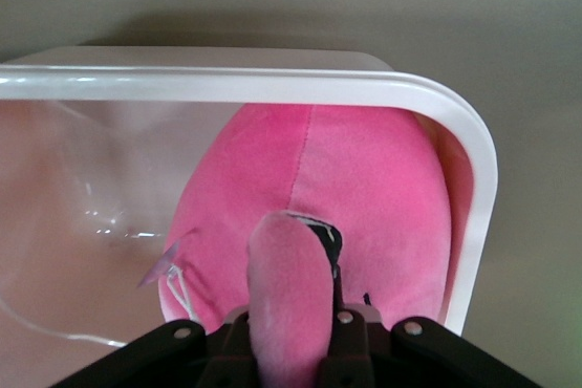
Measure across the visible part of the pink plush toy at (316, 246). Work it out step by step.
Actual size ≈ 12.8 cm
Endpoints: (167, 242), (449, 251)
Size in the image = sqrt((449 - 167)^2 + (251 - 242)^2) = 282 px
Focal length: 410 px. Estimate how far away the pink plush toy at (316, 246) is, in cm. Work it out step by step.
Depth = focal length * actual size / size in the image = 410 * 12.8 / 282 = 18.6 cm
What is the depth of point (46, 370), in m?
0.290
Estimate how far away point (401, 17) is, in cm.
29.4
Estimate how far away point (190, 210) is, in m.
0.175
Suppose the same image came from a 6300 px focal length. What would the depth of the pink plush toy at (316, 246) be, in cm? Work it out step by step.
Depth = focal length * actual size / size in the image = 6300 * 12.8 / 282 = 286.0 cm
